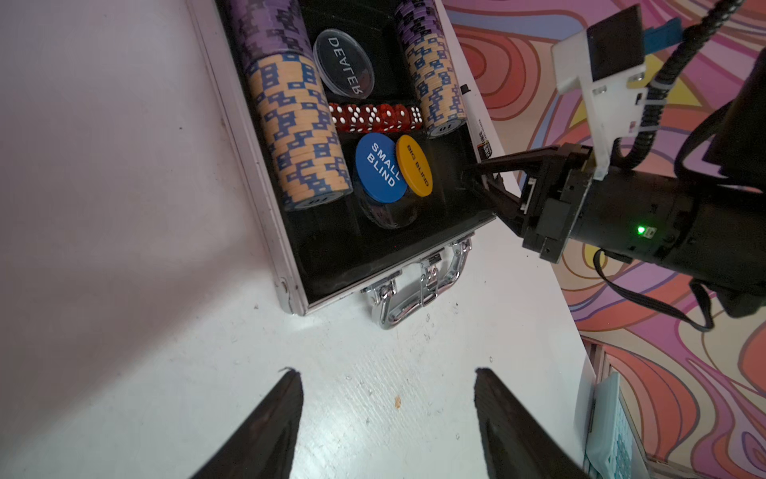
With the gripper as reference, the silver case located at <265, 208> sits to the left.
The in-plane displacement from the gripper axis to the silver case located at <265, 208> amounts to 6.2 centimeters to the left and 3.7 centimeters up.
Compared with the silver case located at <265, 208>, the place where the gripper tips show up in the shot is lower.
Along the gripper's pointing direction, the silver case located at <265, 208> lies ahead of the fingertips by 6.8 centimeters.
